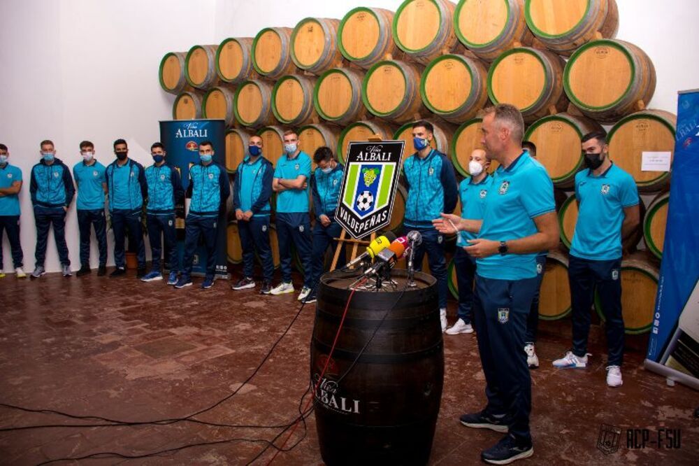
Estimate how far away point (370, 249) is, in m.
2.551
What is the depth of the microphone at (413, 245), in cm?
257.0
